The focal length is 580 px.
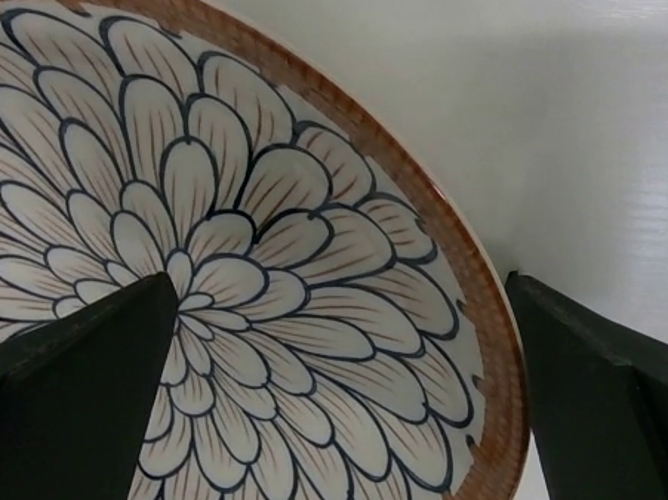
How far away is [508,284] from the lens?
138 mm

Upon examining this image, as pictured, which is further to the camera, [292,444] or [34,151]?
[292,444]

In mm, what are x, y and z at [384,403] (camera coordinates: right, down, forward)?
(14, 42, 162)

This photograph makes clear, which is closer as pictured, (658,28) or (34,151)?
(658,28)

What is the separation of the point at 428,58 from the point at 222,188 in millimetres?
58

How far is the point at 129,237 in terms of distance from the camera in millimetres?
160

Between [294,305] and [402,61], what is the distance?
70 millimetres

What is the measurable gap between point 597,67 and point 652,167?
2.6cm

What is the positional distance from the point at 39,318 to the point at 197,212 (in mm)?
69

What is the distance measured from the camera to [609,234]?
0.13m

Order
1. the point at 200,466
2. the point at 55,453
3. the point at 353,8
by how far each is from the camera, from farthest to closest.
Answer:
the point at 200,466 → the point at 353,8 → the point at 55,453

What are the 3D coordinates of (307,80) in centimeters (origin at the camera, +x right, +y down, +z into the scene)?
(-0.5, -3.5, 11.9)

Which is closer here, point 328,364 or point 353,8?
point 353,8

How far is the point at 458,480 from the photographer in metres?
0.15

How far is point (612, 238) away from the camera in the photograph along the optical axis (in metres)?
0.13

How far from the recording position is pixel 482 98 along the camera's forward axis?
0.12 m

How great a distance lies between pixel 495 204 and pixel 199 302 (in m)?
0.09

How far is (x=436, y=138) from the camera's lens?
13.1 cm

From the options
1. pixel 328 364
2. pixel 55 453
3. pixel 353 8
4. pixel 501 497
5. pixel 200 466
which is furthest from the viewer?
pixel 200 466

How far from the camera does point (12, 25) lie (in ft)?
0.41

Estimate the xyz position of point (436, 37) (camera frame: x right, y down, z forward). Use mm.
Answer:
(22, -45, 120)

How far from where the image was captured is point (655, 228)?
127 mm

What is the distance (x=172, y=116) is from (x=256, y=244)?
3.8 centimetres
